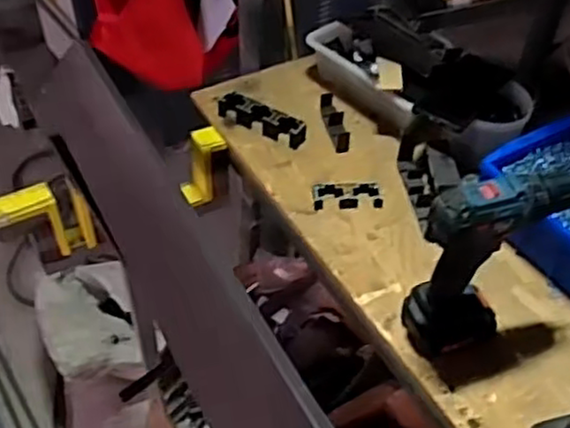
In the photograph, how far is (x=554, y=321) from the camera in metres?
0.811

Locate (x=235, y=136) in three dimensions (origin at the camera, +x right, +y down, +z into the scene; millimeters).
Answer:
(-72, -112, 1016)

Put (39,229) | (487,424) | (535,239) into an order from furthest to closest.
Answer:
(39,229) → (535,239) → (487,424)

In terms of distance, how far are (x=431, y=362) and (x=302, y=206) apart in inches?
10.67

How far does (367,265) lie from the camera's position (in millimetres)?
849

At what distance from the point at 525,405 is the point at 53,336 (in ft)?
3.623

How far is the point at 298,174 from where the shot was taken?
0.960 meters

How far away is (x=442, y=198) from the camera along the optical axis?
63.6 cm

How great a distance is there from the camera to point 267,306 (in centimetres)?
141.7

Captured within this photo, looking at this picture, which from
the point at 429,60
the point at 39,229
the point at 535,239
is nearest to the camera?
the point at 535,239

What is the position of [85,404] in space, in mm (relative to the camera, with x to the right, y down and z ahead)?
(-453, 432, 1594)

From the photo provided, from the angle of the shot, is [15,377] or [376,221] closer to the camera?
[376,221]

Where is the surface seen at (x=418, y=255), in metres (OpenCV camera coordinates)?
(0.164, 0.051, 0.858)

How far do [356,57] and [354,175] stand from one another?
24.3 centimetres

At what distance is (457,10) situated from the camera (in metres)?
1.047

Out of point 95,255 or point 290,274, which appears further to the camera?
point 290,274

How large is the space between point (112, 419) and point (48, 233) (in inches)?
31.05

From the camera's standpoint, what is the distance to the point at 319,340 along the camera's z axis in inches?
56.88

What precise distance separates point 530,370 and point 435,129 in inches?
13.86

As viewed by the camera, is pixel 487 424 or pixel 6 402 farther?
pixel 6 402

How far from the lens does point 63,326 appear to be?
1555mm

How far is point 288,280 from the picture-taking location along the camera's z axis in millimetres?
1432

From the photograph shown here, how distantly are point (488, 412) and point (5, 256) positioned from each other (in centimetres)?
154.0
